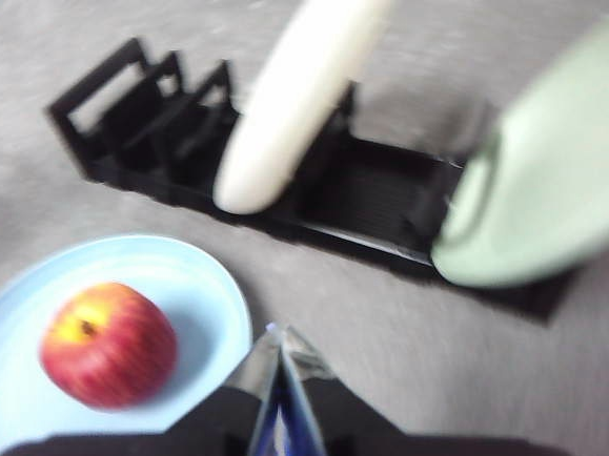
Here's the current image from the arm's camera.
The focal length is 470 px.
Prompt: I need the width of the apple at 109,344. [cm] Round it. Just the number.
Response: 7

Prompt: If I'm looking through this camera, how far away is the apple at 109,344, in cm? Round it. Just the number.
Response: 25

